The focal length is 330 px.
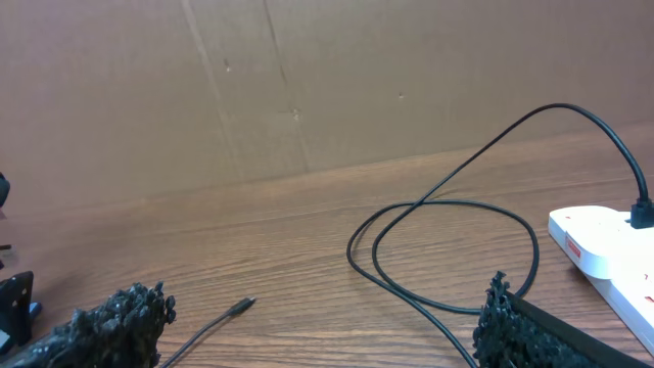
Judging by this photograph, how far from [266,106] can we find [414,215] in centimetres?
34.4

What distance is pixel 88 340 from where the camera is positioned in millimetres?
66

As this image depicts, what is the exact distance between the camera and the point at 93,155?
2.391 feet

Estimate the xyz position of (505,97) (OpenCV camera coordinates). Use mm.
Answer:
(304, -143, 552)

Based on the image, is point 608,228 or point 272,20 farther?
point 272,20

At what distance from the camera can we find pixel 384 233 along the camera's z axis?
0.427 m

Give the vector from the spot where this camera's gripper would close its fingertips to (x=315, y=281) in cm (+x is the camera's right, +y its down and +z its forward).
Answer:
(-1.0, 7.7, 28.2)

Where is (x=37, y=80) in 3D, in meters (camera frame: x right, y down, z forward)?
(-0.583, -0.209, 0.668)

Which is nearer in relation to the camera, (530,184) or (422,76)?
(530,184)

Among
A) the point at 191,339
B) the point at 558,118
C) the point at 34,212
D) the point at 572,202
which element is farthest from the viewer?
the point at 34,212

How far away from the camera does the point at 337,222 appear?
476mm

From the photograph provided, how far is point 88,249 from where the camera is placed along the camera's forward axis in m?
0.581

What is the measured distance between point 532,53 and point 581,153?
0.565 feet

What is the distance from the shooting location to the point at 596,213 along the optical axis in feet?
1.087

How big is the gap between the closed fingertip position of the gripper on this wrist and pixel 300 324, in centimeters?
25.6

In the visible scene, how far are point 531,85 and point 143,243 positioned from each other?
0.696 meters

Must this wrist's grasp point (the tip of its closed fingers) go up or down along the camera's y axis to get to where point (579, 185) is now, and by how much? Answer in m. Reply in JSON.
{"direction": "up", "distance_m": 0.031}

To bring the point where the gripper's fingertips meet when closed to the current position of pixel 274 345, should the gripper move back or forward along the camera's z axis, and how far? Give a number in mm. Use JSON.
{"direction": "forward", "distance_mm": 217}

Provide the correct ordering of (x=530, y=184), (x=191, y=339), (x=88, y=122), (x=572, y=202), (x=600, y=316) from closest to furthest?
(x=600, y=316) → (x=191, y=339) → (x=572, y=202) → (x=530, y=184) → (x=88, y=122)

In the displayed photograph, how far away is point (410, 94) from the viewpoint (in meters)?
0.574

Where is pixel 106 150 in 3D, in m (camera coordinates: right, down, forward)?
(-0.473, -0.070, 0.717)

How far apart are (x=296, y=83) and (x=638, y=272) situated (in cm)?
51.3

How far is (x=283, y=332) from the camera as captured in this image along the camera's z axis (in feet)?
1.060

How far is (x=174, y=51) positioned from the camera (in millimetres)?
602

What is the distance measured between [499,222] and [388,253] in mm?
138

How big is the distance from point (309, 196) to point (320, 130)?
0.446ft

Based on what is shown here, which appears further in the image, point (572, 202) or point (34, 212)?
point (34, 212)
